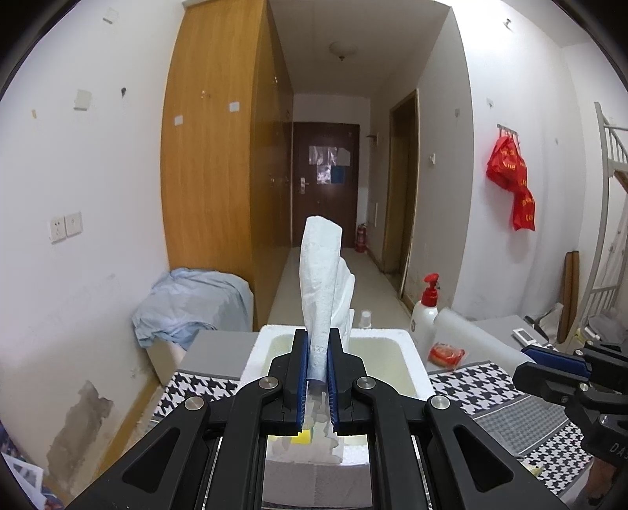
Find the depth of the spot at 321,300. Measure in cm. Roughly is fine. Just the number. 12
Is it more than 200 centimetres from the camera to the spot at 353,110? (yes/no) Yes.
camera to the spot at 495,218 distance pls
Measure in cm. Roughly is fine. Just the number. 118
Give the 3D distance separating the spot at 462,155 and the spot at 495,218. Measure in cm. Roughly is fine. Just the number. 44
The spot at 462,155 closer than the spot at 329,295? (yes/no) No.
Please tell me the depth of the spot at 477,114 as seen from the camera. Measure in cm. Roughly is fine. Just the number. 95
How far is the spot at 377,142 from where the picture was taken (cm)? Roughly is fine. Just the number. 294
